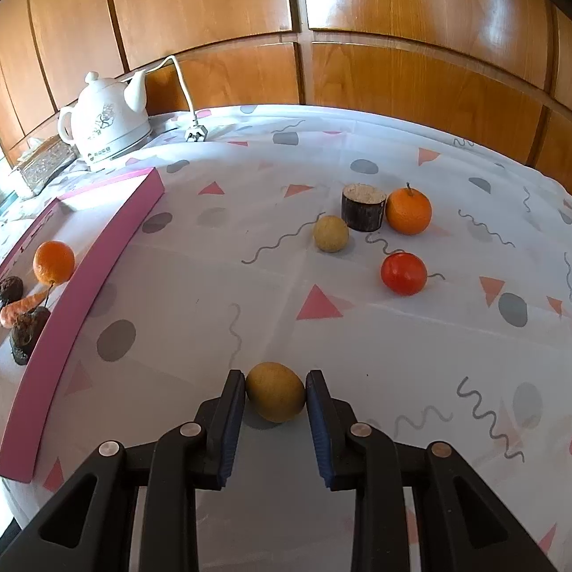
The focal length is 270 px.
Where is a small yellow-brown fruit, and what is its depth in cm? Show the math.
Location: (274, 388)
Edge pixels: (258, 364), (292, 417)
Apparent size = √((292 − 258)² + (417 − 364)²) = 63 px
True size ≈ 2.8 cm
Depth = focal length × true size ÷ apparent size = 270 × 2.8 ÷ 63 = 12.0 cm
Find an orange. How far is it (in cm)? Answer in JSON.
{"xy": [409, 211], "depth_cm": 17.8}
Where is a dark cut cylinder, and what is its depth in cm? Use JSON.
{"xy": [363, 200], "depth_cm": 18.6}
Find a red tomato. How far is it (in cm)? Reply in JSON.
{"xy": [404, 273], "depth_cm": 15.0}
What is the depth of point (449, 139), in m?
0.28
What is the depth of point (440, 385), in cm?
12.6
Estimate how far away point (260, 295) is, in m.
0.17
